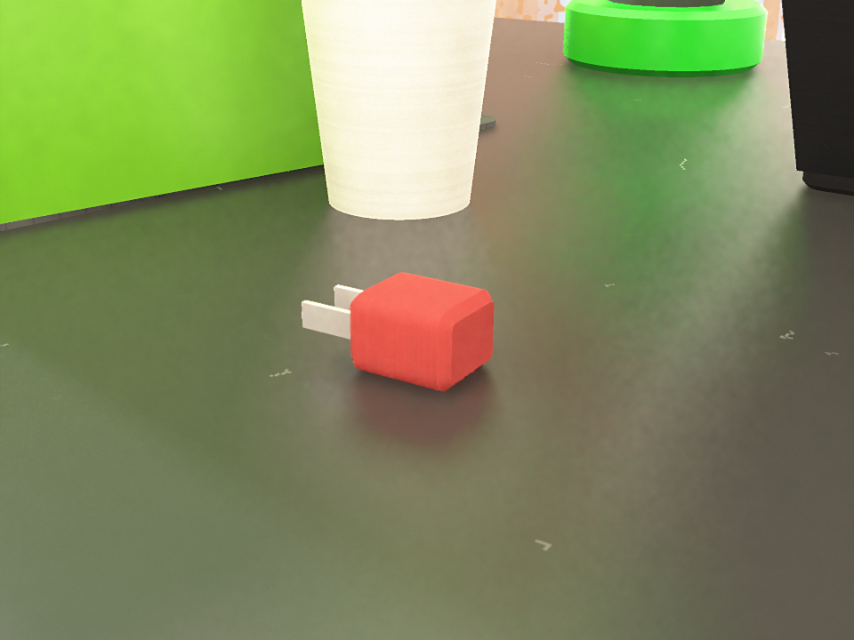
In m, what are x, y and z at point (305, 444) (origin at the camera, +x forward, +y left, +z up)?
(0.230, 0.024, -0.025)

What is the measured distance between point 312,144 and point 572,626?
28.6 cm

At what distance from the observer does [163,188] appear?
39.5 centimetres

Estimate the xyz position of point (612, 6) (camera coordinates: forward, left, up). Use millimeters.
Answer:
(643, -103, 174)

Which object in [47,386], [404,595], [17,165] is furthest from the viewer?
[17,165]

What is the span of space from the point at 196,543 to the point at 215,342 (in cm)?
8.9

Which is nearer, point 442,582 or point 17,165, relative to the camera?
point 442,582

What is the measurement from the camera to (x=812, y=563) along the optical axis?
0.191 m

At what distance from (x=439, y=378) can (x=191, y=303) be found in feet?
0.281

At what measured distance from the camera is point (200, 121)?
397mm

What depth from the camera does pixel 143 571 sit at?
0.188 metres

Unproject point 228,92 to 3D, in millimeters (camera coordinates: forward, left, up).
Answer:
(401, 69, 79)

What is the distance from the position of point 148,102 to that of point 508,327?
6.45 inches

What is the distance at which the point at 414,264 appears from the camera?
0.334 metres

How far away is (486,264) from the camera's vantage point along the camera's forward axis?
0.334 m

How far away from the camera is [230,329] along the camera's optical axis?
0.286 meters

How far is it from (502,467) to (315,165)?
9.29 inches

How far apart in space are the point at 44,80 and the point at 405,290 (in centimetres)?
16.5

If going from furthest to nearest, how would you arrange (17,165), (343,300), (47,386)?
1. (17,165)
2. (343,300)
3. (47,386)

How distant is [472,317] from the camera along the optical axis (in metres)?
0.253

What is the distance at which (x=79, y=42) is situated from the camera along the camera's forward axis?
36.2cm

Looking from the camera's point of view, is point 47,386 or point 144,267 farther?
point 144,267
